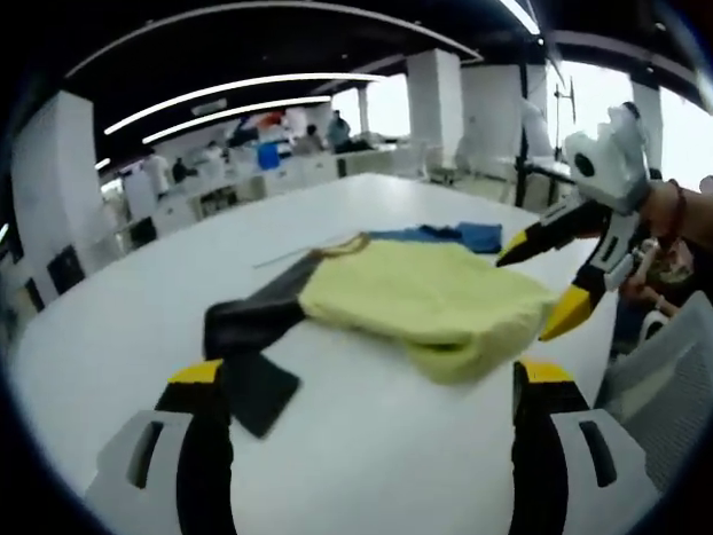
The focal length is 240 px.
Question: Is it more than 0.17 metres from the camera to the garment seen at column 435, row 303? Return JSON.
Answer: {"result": true}

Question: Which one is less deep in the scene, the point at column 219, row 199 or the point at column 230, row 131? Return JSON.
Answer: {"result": "point at column 219, row 199"}

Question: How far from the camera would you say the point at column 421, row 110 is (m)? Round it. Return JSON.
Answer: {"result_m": 3.7}

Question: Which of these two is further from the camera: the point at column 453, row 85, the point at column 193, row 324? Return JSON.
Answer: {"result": "point at column 453, row 85"}

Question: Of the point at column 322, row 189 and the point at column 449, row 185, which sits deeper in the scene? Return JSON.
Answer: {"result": "point at column 449, row 185"}

